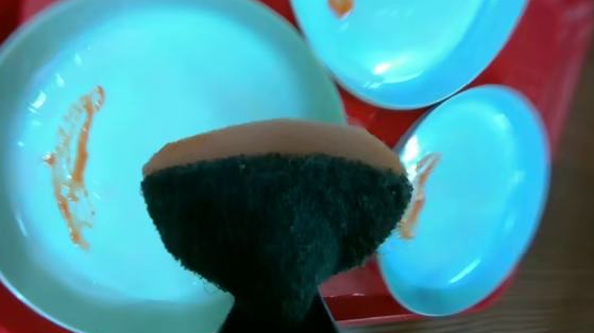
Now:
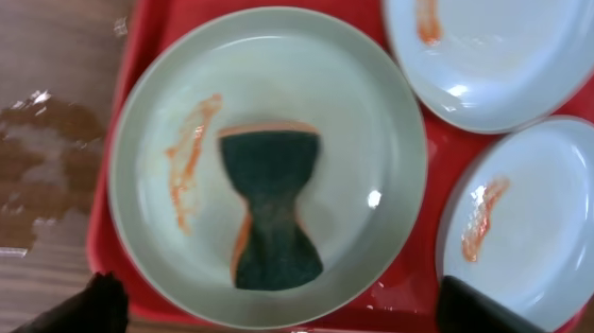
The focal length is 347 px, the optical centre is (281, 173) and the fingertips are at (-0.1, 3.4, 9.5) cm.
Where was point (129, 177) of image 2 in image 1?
out of view
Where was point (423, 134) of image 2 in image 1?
[342, 111]
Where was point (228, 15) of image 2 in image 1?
out of view
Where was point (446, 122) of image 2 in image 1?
[370, 100]
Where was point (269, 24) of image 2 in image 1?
out of view
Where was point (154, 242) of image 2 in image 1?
[43, 265]
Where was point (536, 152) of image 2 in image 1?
[463, 123]
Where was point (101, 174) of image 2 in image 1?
out of view
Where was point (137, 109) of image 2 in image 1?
out of view
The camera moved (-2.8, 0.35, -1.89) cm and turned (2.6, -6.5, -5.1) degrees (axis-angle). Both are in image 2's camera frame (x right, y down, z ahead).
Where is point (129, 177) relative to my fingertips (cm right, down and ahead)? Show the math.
In image 1: out of view, so can't triangulate
Depth by eye ≈ 18.1 cm
Right of the camera = (x - centre x) · depth / focal length = (129 - 281) · 18.1 / 347 = -7.9 cm
Down from the camera = (y - centre y) · depth / focal length = (177 - 173) · 18.1 / 347 = 0.2 cm
Offset = (right, down, depth) - fingertips = (-7.9, 0.2, 18.1) - (-0.1, 3.4, 9.5) = (-7.8, -3.2, 8.6) cm
Between the fingers? no
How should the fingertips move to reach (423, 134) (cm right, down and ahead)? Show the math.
In image 1: (342, 111)
Lens distortion: small
Without the rotation = (342, 111) rotated by (-2.6, 6.5, 5.1) degrees = (388, 133)
Parallax in x = 388 - 423 = -35 px
Pixels from centre = 388 - 281 = 107 px
Depth = (focal length · move right - pixels from centre · move ahead) / parallax = (347 · (-2.8) - 107 · (-1.89)) / (-35) = (-971.6 - (-202.23)) / (-35) = -769.37 / (-35) = 22.0 cm
Right of the camera = (x - centre x) · depth / focal length = (423 - 281) · 22.0 / 347 = 9.0 cm
Down from the camera = (y - centre y) · depth / focal length = (134 - 173) · 22.0 / 347 = -2.5 cm
Offset = (right, down, depth) - fingertips = (9.0, -2.5, 22.0) - (-0.1, 3.4, 9.5) = (9.1, -5.9, 12.5) cm
Between the fingers? no
